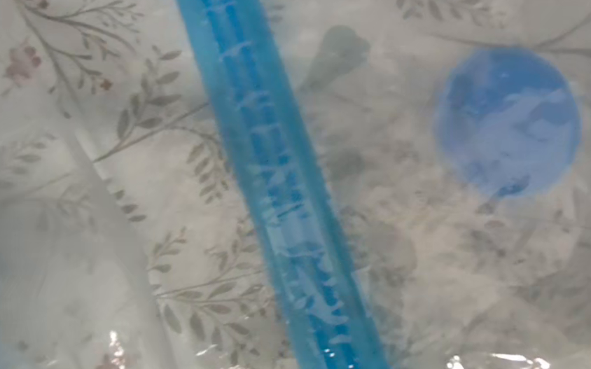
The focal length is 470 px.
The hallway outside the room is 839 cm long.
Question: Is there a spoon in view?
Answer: No, there isn't.

Question: Along the viewing direction, how far away is the surface at (x=467, y=108) in centimeters?
Answer: 17.8 cm.

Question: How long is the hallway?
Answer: 839 cm

Question: The blue zip strip @ (x=286, y=220) — depth in centimeters?
Answer: 17.6 cm.

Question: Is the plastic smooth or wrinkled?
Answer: The plastic is wrinkled.

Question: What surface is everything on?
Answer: It is on a pale surface with a pattern of leafy sprigs and flowers.

Question: what is distance between the surface at (x=117, y=82) and the blue zip strip @ (x=286, y=220)
(in centimeters)
Answer: Best guess: 8.2 cm.

